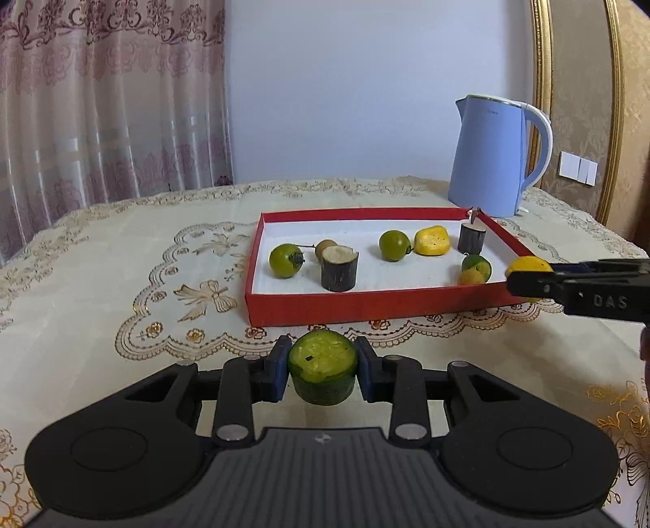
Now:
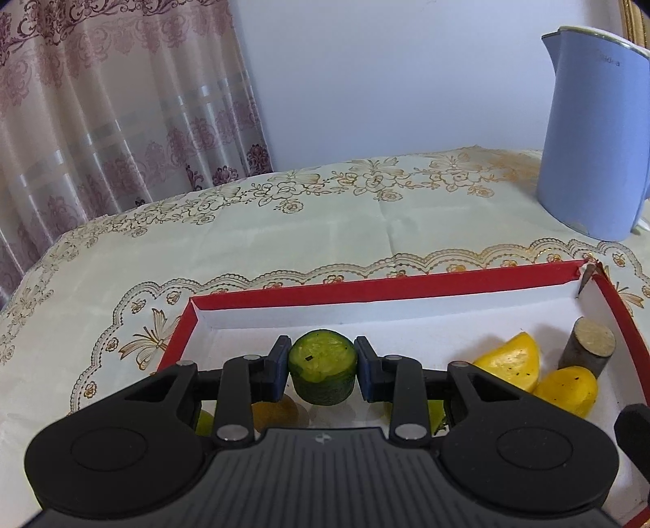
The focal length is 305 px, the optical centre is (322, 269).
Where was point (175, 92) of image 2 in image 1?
[170, 116]
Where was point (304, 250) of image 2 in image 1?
hidden
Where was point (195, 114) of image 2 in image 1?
[181, 139]
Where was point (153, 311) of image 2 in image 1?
[215, 234]
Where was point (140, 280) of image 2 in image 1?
[192, 224]
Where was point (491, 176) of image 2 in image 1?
[418, 188]
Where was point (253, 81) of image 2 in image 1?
[231, 120]
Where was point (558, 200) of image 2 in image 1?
[460, 196]
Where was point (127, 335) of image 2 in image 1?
[196, 245]
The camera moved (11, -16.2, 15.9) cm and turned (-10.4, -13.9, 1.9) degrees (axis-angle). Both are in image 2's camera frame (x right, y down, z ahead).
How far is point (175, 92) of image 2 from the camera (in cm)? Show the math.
In image 1: (170, 116)
Lens distortion: too large to triangulate
Estimated depth ≈ 78.5 cm
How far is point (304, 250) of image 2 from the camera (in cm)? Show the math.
In image 1: hidden, so can't triangulate
Estimated depth ≈ 29.3 cm
